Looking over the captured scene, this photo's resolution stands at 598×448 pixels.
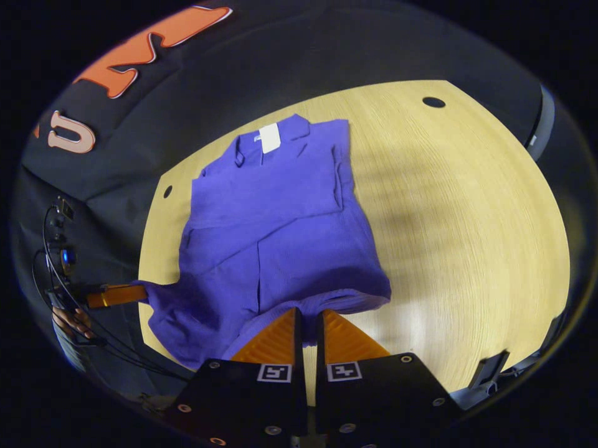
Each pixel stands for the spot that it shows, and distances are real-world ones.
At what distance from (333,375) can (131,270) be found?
1237mm

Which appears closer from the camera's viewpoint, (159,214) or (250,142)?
(250,142)

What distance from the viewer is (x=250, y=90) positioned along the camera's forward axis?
1.261ft

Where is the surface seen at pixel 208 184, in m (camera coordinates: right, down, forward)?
(-0.215, -0.108, 0.437)

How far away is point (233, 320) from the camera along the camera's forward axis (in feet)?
0.894

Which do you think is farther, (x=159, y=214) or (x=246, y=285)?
(x=159, y=214)

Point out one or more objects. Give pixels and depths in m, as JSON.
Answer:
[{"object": "whole tabletop", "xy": [463, 218], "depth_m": 0.204}]

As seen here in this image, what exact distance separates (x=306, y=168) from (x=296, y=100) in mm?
296

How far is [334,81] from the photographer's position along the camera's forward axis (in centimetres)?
38.4

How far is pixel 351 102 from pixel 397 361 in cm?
51.8

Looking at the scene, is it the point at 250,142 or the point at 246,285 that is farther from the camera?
the point at 250,142

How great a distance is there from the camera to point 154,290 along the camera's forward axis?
269mm

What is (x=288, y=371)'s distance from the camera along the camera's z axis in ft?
0.202

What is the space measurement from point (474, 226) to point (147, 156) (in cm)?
86.9

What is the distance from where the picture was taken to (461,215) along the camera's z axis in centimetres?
20.6

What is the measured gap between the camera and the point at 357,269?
0.775ft

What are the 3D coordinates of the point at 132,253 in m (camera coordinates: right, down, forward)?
(-0.978, 0.186, 0.871)

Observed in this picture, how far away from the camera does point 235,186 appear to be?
0.397 meters
